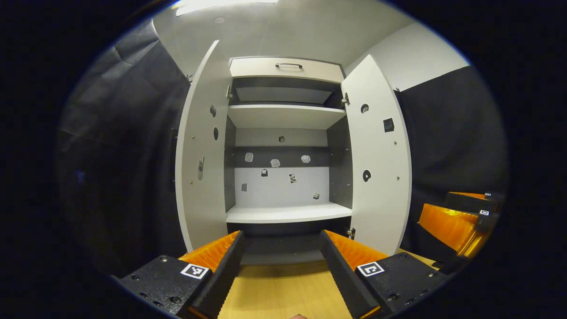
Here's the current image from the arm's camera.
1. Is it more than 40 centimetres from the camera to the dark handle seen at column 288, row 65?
Yes
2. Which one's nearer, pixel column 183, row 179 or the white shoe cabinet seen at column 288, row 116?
That's pixel column 183, row 179.
